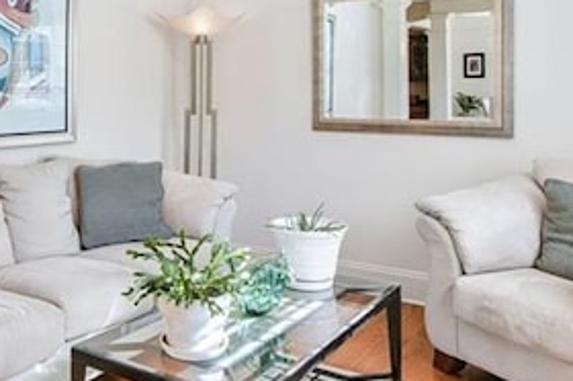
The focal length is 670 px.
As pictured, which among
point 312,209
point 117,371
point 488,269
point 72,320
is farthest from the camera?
point 312,209

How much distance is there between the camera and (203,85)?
4.52 m

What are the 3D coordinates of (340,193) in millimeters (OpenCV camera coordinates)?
(304, 7, 4251)

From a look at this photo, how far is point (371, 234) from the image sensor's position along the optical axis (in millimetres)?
4188

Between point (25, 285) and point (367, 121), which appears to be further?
point (367, 121)

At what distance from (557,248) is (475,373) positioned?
0.63m

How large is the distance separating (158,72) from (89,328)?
2.32m

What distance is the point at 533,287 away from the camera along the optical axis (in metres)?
2.82

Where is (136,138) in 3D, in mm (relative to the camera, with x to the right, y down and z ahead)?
(-981, -338, 4257)

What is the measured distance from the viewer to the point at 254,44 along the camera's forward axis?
4.40 m

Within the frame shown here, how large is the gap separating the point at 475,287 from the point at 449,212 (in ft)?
1.08

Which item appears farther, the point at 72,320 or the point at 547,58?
the point at 547,58

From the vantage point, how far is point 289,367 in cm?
185

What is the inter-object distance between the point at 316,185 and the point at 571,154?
4.54ft

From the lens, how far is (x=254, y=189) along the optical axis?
451 cm

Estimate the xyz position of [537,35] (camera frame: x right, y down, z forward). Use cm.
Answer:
(124, -80, 367)

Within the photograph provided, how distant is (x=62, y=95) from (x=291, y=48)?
4.95 feet

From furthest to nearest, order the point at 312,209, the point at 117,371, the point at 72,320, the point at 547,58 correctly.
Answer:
the point at 312,209, the point at 547,58, the point at 72,320, the point at 117,371

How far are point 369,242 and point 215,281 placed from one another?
8.03 feet

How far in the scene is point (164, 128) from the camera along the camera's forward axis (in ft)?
14.9

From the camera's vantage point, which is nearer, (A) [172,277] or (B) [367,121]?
(A) [172,277]

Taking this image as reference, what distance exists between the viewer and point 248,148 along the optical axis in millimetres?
4504

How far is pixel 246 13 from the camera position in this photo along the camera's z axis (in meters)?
4.35
